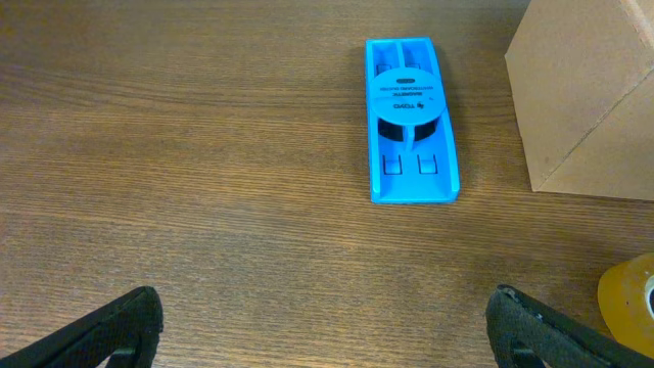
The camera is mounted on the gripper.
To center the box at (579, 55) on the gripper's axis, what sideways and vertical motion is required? right: 5.2 inches, then up: 2.3 inches
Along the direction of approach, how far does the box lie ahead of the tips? 4.5 inches
